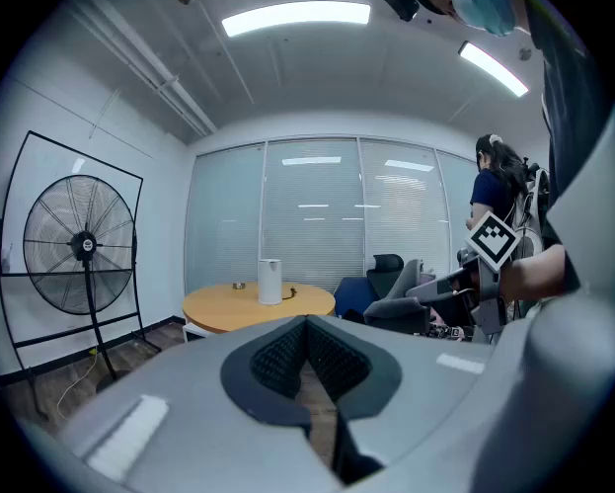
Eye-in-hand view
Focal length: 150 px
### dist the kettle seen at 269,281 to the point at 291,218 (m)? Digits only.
0.86

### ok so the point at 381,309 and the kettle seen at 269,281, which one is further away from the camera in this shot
kettle seen at 269,281

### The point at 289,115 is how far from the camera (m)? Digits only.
1.57

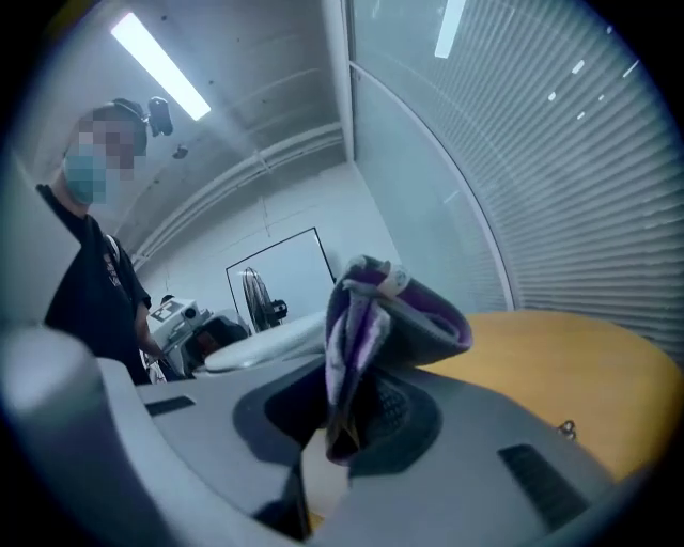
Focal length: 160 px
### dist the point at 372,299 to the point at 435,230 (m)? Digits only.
0.89

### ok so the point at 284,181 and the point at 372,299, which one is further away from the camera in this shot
point at 284,181

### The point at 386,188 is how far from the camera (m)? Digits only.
1.19

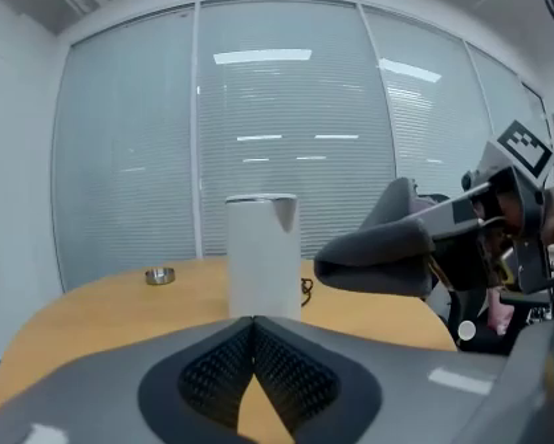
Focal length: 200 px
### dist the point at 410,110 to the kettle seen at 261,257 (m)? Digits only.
1.34

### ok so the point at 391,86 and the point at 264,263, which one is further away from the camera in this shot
point at 391,86

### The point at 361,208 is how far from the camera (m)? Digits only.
1.04

